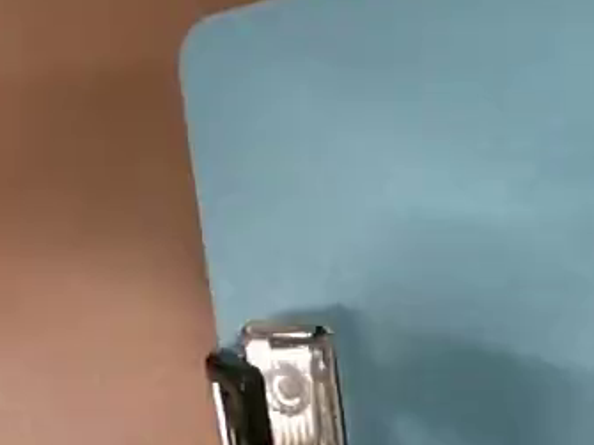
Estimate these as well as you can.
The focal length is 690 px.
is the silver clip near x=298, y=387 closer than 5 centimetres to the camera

nope

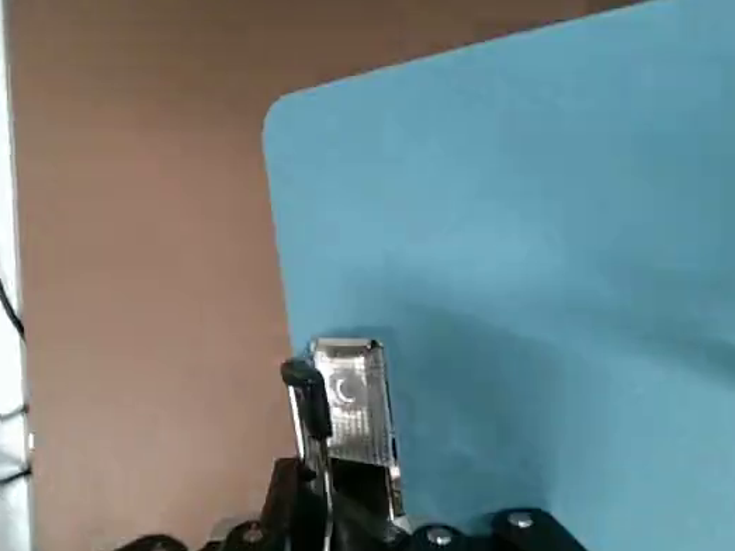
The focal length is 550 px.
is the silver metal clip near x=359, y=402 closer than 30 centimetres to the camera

yep

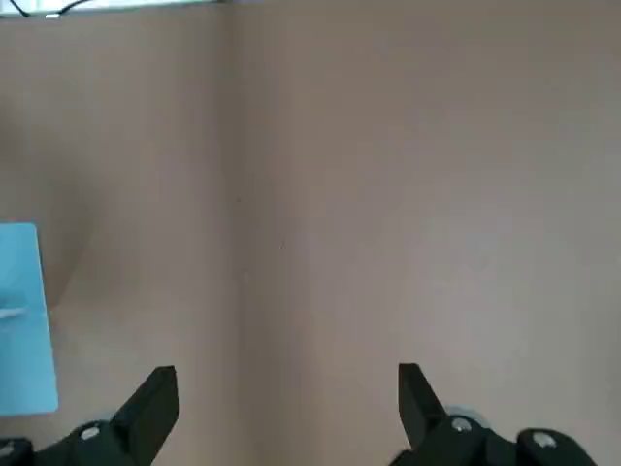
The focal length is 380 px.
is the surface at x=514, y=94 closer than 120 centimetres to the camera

yep

